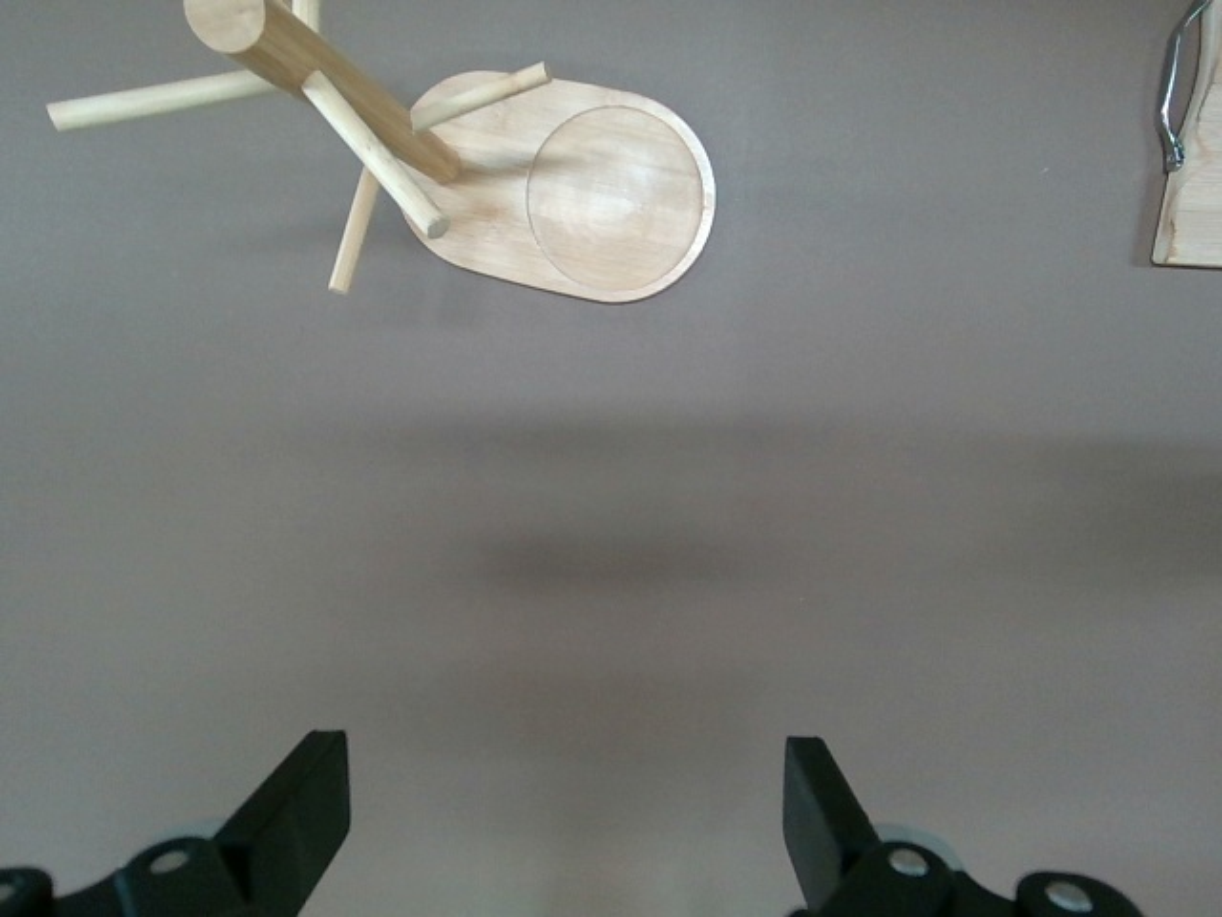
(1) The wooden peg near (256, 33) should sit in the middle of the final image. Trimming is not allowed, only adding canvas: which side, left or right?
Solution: left
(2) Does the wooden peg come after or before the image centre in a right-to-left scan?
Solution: after
